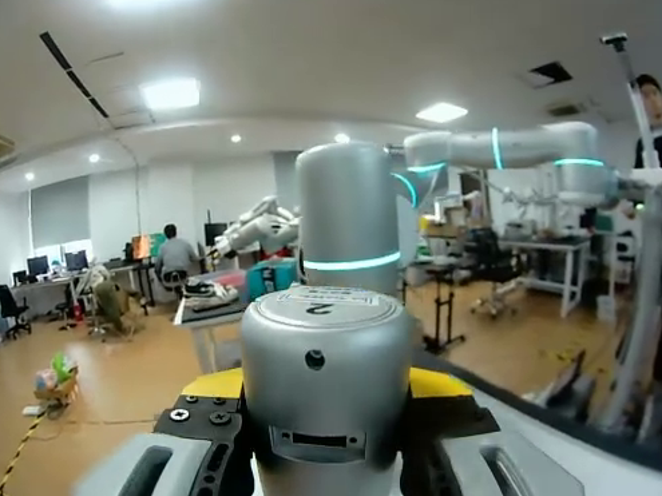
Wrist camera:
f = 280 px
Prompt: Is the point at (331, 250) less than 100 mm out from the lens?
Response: No

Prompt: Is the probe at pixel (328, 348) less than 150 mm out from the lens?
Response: Yes

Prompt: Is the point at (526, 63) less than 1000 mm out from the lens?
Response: No

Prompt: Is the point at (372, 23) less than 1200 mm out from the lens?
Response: No

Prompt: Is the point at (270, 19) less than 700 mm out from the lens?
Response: No

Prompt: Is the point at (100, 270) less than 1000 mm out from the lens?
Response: No

